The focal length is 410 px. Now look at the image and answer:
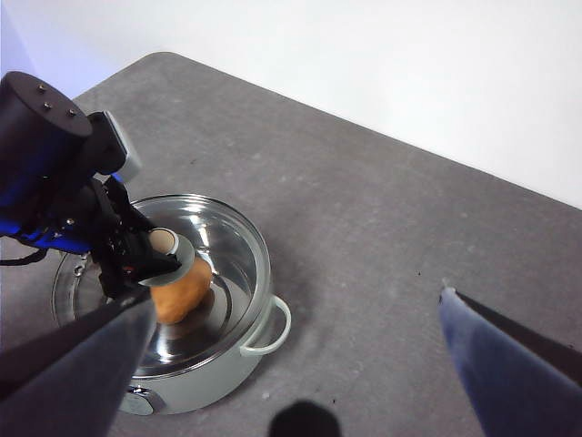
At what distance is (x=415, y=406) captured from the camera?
1.703ft

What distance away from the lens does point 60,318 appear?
449mm

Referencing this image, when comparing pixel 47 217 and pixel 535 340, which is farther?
pixel 47 217

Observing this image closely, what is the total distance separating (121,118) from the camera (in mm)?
858

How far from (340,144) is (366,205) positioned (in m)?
0.168

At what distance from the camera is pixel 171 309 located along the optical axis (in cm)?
49.3

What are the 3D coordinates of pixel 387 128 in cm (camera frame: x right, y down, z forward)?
(18.6, -18.3, 85.1)

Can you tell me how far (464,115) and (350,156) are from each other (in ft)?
0.715

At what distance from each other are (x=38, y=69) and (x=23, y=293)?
1.122 m

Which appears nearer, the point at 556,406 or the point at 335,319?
the point at 556,406

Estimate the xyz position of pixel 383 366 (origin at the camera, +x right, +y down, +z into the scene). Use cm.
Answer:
(11.4, 19.9, 55.0)

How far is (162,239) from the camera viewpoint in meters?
0.430

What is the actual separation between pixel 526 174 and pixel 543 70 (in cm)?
19.7

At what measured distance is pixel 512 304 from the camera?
0.618 meters

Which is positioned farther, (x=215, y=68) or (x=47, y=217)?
(x=215, y=68)

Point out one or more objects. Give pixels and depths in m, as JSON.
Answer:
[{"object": "pot", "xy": [209, 373], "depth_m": 0.430}, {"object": "potato", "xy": [183, 290], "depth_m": 0.499}, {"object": "lid", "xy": [228, 246], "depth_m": 0.538}]

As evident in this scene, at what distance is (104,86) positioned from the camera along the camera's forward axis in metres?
0.928

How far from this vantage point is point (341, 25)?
2.487 ft
